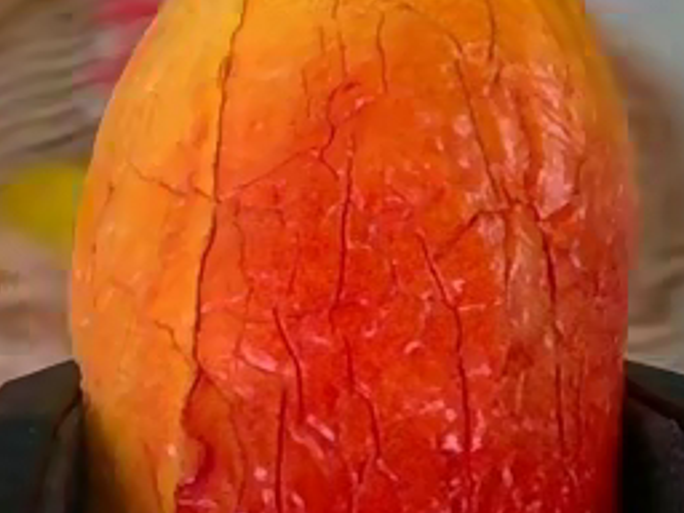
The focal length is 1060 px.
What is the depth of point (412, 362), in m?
0.07
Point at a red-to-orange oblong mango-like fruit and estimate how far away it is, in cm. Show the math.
Position in the image: (359, 220)
Endpoints: (86, 409), (617, 411)
Apparent size = sqrt((617 - 86)^2 + (411 - 409)^2) = 531 px
Real size ≈ 4.0 cm
Distance = focal length * real size / apparent size = 1060 * 4.0 / 531 = 8.0 cm
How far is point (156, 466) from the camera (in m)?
0.07
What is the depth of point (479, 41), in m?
0.08
